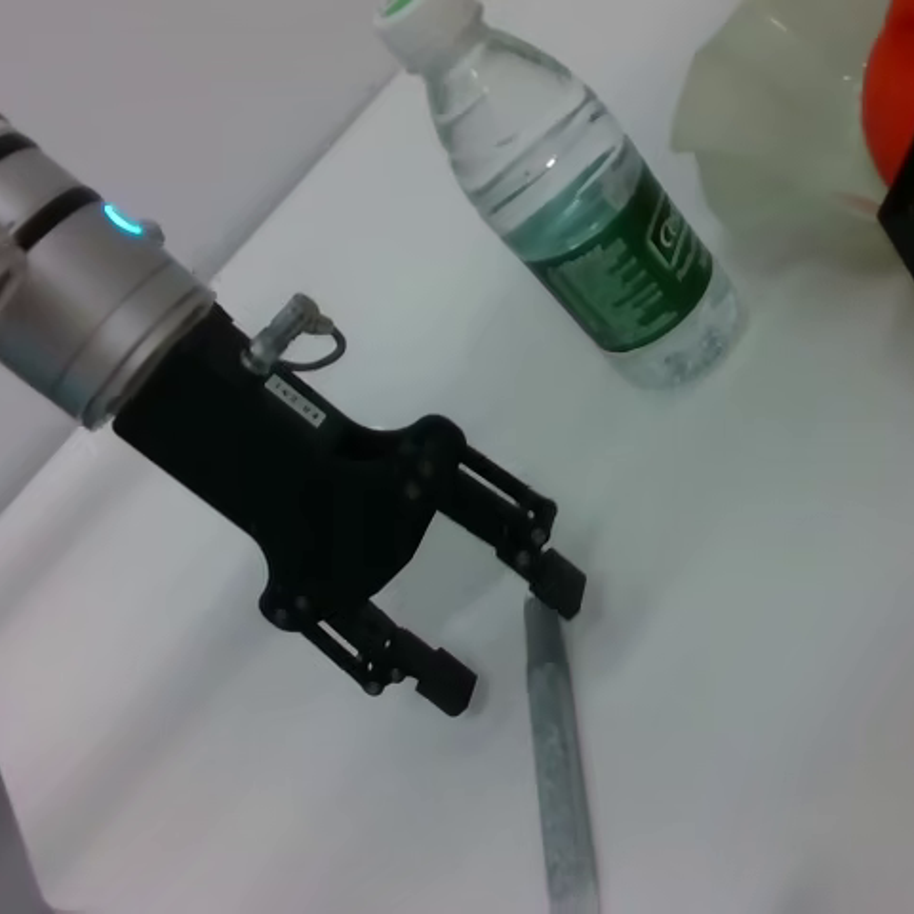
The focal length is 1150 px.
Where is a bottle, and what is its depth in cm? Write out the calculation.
Pixel: (543, 160)
Edge pixels: (491, 227), (623, 132)
Size in the image = √((623 - 491)² + (227 - 132)²) = 163 px
Actual size ≈ 5.8 cm
Distance from the camera = focal length · actual size / size in the image = 1150 · 5.8 / 163 = 40.9 cm
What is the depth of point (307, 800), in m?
0.445
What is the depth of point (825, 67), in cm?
50.6
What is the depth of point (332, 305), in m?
0.712
